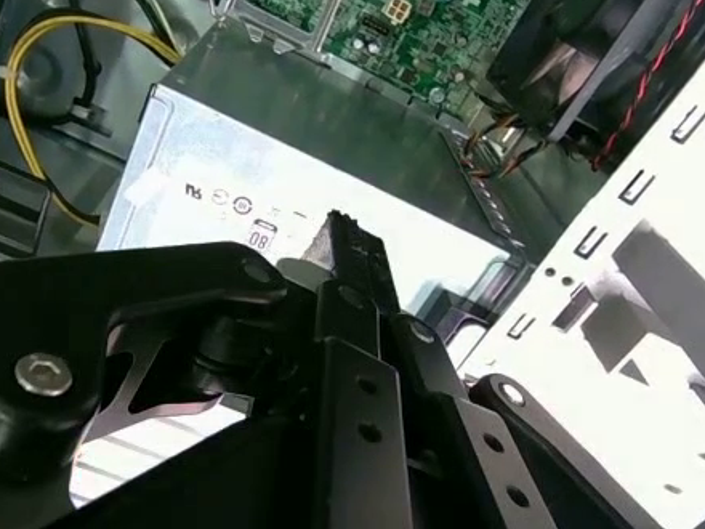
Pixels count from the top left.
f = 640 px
Depth of the point at [394, 347] from the viewer?
=> Depth: 11.9 cm.
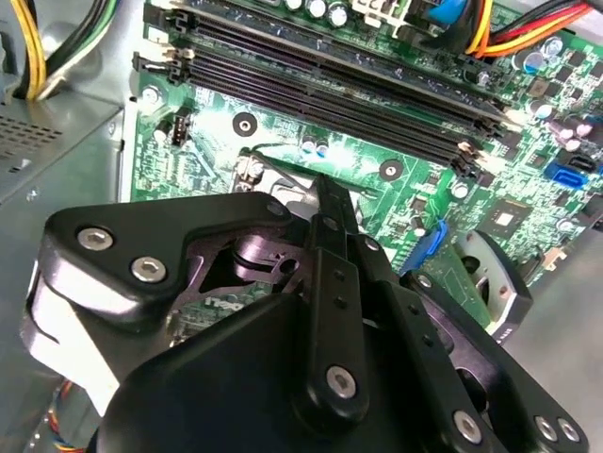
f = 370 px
Depth of the point at [76, 146] from the viewer?
=> Depth: 14.2 cm.
